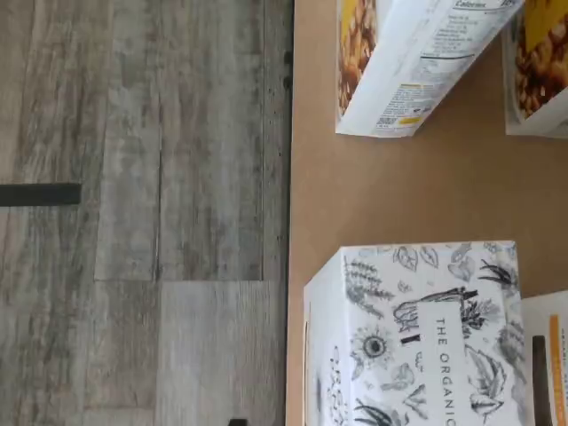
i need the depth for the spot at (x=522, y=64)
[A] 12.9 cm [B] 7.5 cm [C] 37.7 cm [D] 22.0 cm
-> [C] 37.7 cm
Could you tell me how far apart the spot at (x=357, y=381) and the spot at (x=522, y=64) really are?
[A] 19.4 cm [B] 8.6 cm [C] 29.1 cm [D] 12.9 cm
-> [C] 29.1 cm
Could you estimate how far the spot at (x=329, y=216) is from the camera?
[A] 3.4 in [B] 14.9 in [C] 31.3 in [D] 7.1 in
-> [B] 14.9 in
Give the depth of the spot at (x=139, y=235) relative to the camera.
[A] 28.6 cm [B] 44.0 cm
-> [B] 44.0 cm
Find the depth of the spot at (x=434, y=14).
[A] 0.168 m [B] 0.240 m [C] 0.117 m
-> [B] 0.240 m
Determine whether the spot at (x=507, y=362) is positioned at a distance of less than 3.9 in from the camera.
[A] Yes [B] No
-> [B] No
